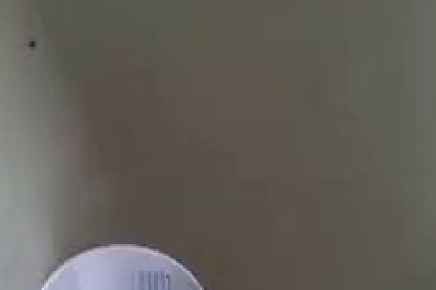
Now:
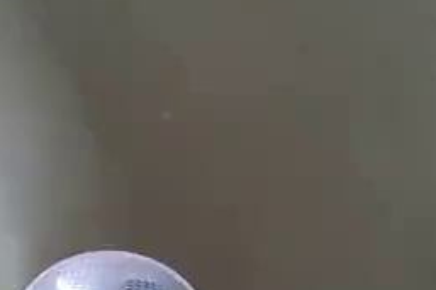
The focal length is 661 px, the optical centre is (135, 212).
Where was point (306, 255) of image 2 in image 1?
[292, 256]
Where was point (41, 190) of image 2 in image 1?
[65, 191]
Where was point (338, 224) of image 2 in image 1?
[321, 230]
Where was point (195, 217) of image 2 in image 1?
[199, 220]
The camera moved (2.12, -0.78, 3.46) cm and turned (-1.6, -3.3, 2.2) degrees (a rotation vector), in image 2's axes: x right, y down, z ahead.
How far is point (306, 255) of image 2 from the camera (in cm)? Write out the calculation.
Match in image 1: (292, 256)
Lens distortion: small
Corrected for the turn = (292, 256) rotated by (1.6, 3.3, -2.2) degrees = (334, 231)
Shift in x = 334 − 306 = 28 px
Pixels from centre = 334 − 135 = 199 px
Depth = (focal length × move right − pixels from centre × move ahead) / shift = (661 × 2.12 − 199 × 3.46) / 28 = (1401.32 − 688.54) / 28 = 712.78 / 28 = 25.5 cm
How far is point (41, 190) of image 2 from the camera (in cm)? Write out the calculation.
Match in image 1: (65, 191)
Lens distortion: small
Corrected for the turn = (65, 191) rotated by (1.6, 3.3, -2.2) degrees = (102, 175)
Shift in x = 102 − 41 = 61 px
Pixels from centre = 102 − 135 = -33 px
Depth = (focal length × move right − pixels from centre × move ahead) / shift = (661 × 2.12 − (-33) × 3.46) / 61 = (1401.32 − (-114.18)) / 61 = 1515.5 / 61 = 24.8 cm
